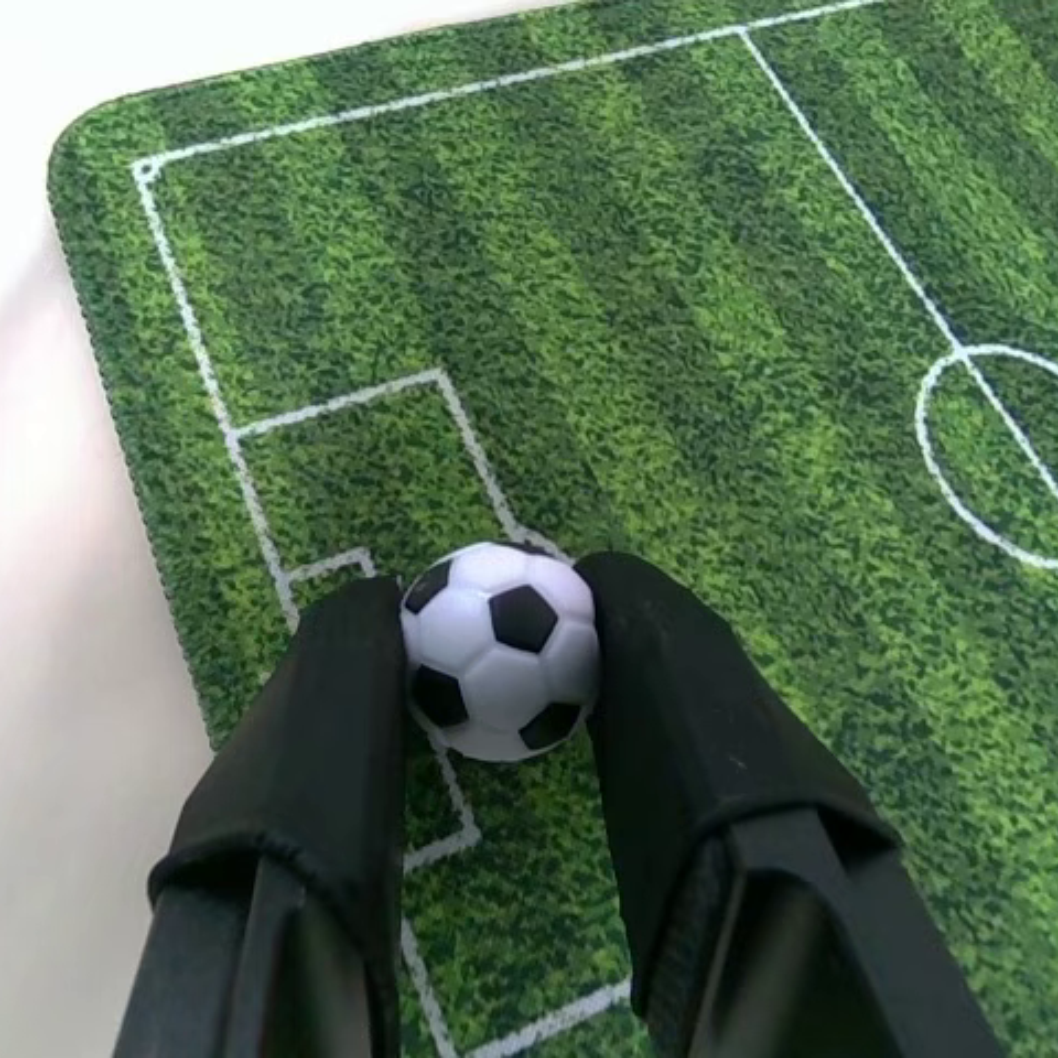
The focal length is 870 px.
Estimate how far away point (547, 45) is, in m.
0.148
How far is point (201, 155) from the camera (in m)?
0.133
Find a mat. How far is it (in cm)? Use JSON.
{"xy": [686, 289], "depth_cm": 13.2}
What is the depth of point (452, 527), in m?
0.115
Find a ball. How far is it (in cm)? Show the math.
Location: (501, 649)
Edge pixels: (499, 545), (499, 761)
Span in pixels = 761 − 545 = 216 px
True span ≈ 2.2 cm
Depth = focal length × true span ÷ span in pixels = 870 × 2.2 ÷ 216 = 8.9 cm
